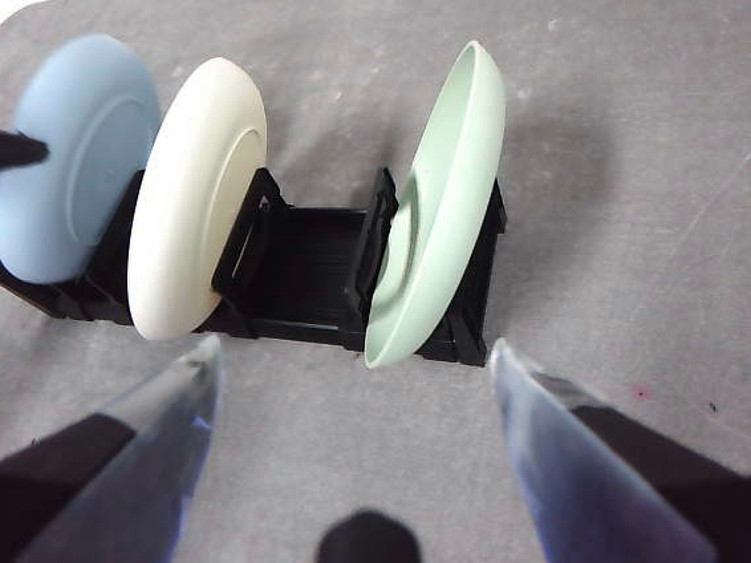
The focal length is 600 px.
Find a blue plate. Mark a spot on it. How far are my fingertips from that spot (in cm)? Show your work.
Where the fingertips would meet: at (358, 357), depth ≈ 13.4 cm
Blue plate: at (88, 104), depth ≈ 42.5 cm
Forward = object depth - fingertip depth = 42.5 - 13.4 = 29.1 cm
Right of the fingertips ≈ -19.2 cm
Down from the fingertips ≈ -12.4 cm
Straight-line distance = √(forward² + right² + down²) = √(29.1² + (-19.2)² + (-12.4)²) = 37.0 cm
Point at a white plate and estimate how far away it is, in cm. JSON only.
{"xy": [208, 152], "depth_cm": 34.5}
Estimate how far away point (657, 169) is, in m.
0.428
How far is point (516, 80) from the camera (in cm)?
52.0
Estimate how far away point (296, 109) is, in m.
0.599
